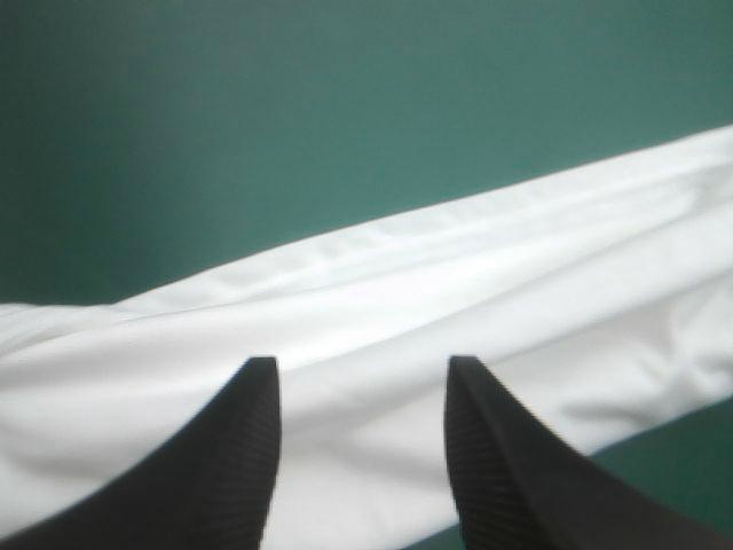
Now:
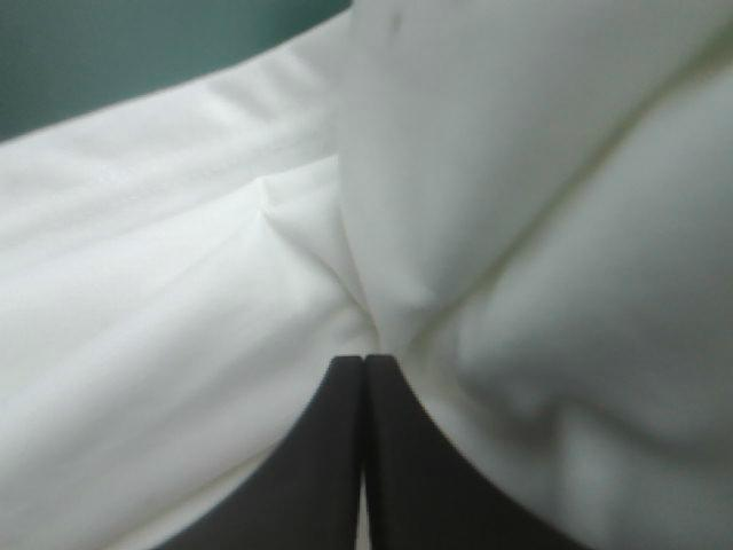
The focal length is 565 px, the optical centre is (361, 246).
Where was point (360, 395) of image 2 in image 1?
on the gripper
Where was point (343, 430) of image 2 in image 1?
on the gripper
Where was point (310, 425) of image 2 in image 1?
on the gripper
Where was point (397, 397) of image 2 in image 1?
on the gripper
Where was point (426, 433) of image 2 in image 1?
on the gripper
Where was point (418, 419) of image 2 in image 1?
on the gripper
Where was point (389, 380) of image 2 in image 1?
on the gripper
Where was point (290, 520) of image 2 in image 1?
on the gripper
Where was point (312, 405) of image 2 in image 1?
on the gripper
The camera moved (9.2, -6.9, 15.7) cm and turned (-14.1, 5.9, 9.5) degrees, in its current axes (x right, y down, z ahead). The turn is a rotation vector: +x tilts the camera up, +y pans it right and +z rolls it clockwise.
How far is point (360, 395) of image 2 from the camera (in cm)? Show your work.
In image 1: it moves with the camera, so can't triangulate
Estimated depth ≈ 9.8 cm
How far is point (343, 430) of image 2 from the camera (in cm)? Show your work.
In image 1: it moves with the camera, so can't triangulate
Estimated depth ≈ 8.6 cm
